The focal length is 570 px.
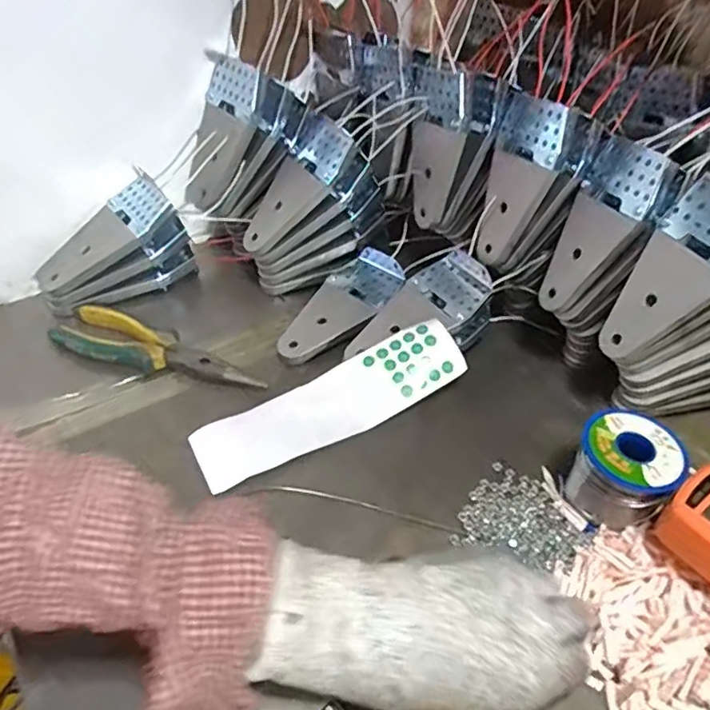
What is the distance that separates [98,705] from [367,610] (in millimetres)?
168

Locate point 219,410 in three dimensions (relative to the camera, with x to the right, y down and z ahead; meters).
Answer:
(-0.108, 0.044, 0.453)

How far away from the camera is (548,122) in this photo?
44.2 centimetres

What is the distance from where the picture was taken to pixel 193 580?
241 millimetres

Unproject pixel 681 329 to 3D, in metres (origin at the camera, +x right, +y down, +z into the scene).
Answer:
(0.235, -0.019, 0.410)

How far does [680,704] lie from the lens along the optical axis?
31.2 cm

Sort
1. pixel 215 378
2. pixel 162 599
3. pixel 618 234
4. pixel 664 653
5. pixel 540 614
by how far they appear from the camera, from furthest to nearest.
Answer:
pixel 215 378 > pixel 618 234 > pixel 664 653 > pixel 540 614 > pixel 162 599

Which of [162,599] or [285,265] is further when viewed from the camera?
[285,265]

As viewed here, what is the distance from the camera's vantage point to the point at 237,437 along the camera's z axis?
0.437 m

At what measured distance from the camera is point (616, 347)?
430mm

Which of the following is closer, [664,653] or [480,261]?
[664,653]

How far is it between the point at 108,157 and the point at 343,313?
0.277 metres

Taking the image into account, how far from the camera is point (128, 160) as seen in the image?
571 millimetres

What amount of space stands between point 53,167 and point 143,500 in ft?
1.278

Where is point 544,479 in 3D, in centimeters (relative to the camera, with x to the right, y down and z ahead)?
(14.1, 9.3, 42.4)

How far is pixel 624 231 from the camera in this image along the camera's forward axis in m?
0.419

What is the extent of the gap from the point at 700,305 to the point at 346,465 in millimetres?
273

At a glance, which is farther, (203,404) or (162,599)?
(203,404)

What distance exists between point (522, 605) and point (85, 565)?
0.198 meters

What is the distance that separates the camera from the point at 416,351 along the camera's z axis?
47.0 centimetres

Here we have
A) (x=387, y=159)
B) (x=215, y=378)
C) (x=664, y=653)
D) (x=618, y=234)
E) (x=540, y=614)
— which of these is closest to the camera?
(x=540, y=614)

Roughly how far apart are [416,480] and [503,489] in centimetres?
6.4

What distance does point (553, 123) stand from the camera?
0.436m
